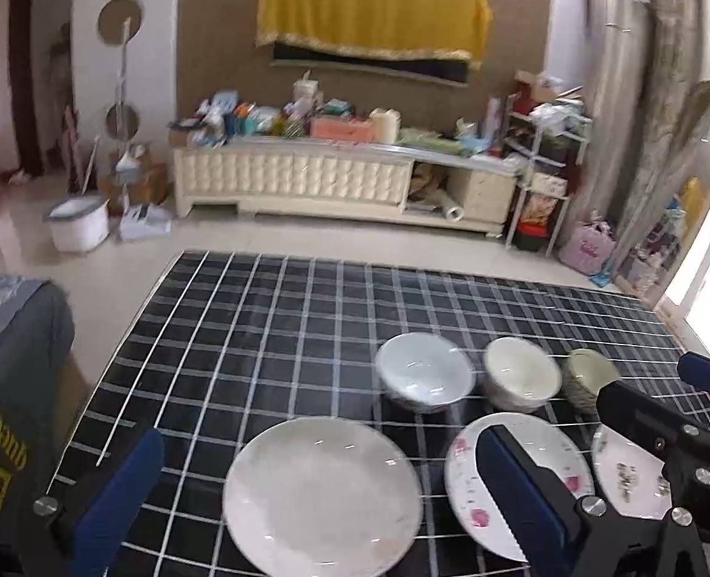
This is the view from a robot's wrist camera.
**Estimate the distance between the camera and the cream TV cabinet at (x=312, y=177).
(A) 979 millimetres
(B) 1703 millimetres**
(B)

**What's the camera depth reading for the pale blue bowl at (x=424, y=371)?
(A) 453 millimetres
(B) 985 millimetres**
(A)

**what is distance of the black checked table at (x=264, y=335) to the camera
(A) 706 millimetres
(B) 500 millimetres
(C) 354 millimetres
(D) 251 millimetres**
(B)

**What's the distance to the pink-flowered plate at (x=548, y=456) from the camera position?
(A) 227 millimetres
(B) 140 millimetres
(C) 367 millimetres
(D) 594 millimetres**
(C)

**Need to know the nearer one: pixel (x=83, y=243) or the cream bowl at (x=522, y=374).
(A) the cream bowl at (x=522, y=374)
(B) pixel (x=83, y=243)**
(A)

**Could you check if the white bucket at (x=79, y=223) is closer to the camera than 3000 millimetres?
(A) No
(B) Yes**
(B)

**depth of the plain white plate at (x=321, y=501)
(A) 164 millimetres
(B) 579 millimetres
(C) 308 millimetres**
(C)

